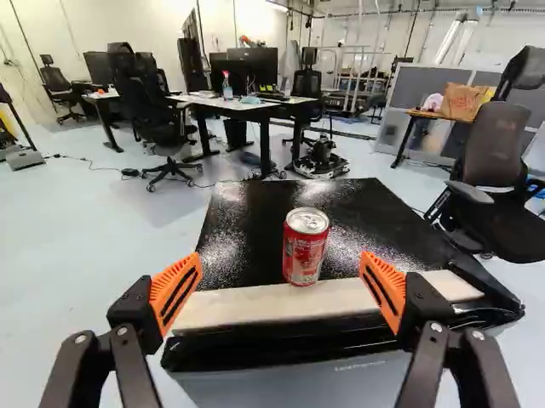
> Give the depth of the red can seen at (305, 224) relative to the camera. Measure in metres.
0.254
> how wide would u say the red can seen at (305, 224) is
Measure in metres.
0.054
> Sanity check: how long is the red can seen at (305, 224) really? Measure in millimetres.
111
